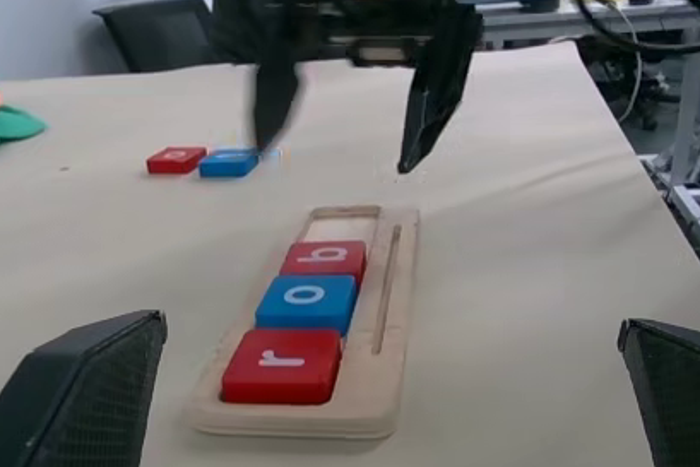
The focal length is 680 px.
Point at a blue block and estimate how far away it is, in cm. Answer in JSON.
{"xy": [298, 301], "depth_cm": 22.1}
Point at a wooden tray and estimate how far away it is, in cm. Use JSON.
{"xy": [363, 407], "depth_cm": 17.7}
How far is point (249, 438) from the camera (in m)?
0.18
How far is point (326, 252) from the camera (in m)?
0.26
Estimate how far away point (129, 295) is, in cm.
26.2
